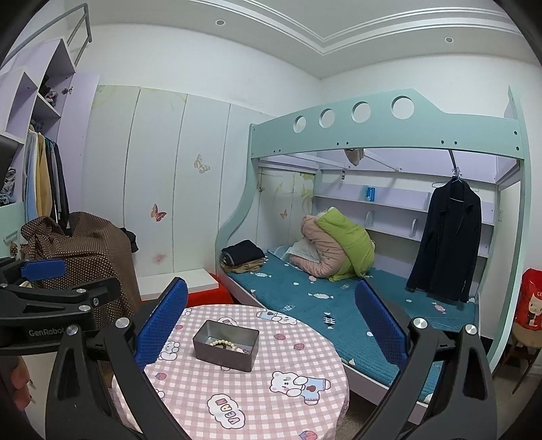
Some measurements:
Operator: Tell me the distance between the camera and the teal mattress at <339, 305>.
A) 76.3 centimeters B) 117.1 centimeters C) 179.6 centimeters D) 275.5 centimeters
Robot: B
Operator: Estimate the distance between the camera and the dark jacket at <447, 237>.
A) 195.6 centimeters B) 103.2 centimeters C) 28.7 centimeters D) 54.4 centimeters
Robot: B
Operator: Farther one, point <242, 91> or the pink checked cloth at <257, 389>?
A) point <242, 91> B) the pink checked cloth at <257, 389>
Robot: A
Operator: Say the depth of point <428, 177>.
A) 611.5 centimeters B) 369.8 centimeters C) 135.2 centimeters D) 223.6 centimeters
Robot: C
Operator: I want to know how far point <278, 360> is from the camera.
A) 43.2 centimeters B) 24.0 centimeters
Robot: A
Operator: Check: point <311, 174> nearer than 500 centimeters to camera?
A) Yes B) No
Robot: A
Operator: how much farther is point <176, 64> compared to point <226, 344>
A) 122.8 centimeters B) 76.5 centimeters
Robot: B
